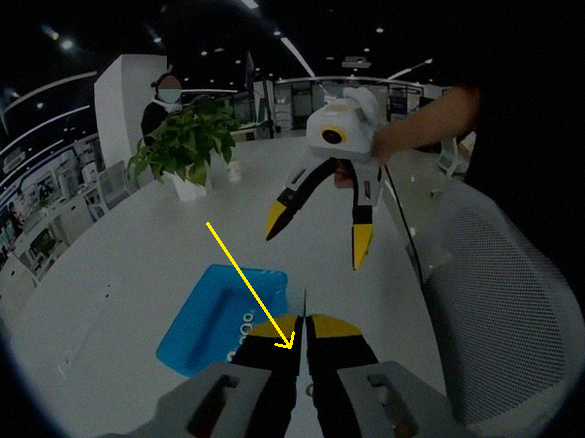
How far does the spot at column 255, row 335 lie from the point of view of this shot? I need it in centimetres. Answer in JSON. {"result_cm": 7.9}
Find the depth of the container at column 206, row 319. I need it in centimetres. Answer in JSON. {"result_cm": 24.7}
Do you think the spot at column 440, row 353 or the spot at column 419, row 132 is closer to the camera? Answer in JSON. {"result": "spot at column 440, row 353"}
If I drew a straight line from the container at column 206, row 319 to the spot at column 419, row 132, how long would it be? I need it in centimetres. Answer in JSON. {"result_cm": 42.0}
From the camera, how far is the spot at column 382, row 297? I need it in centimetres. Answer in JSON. {"result_cm": 26.2}
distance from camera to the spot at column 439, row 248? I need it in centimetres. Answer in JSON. {"result_cm": 28.3}
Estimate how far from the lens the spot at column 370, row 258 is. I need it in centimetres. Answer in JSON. {"result_cm": 33.7}
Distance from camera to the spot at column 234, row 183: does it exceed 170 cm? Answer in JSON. {"result": false}
